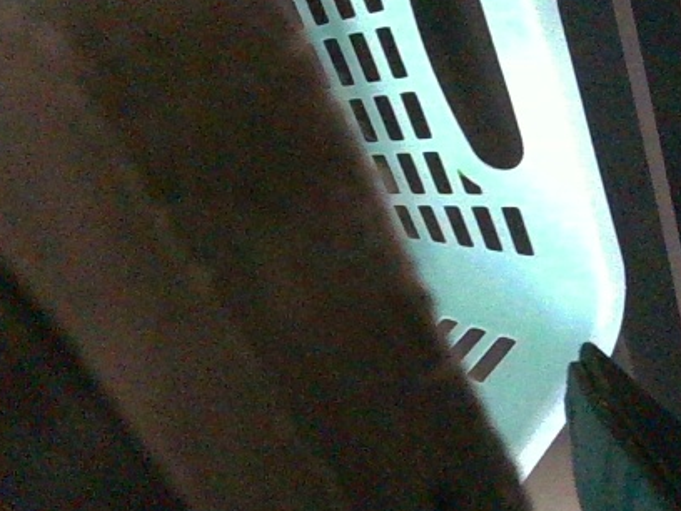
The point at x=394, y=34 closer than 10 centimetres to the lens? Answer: No.
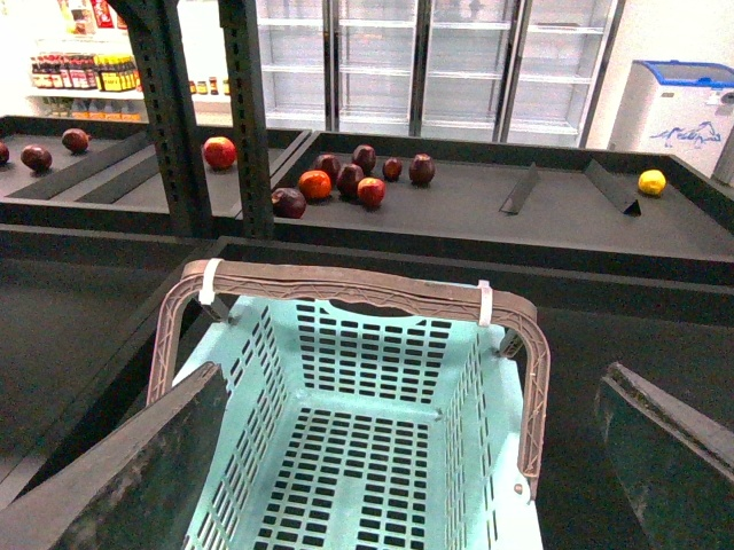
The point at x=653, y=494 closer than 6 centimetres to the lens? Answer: No.
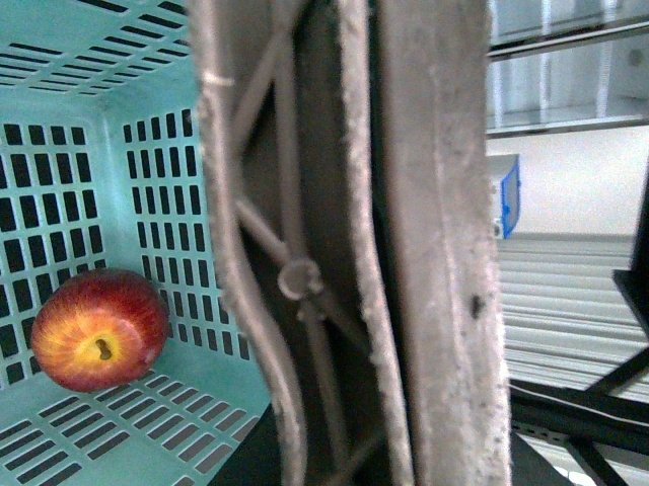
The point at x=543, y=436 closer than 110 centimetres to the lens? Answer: Yes.
